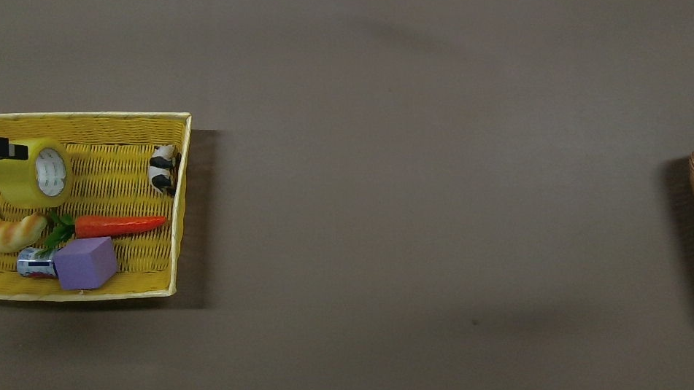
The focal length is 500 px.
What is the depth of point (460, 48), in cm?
91.5
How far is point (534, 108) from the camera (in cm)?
89.9
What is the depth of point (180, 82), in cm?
89.6
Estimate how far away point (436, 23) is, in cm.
91.6
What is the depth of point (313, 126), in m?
0.89
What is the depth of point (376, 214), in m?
0.88
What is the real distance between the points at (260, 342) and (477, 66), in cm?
61.7
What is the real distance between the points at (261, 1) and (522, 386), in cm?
82.5
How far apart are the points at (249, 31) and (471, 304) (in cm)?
63.1
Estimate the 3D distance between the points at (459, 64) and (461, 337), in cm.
48.3
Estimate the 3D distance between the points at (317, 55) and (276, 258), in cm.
37.2
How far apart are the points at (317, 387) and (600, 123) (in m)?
0.67
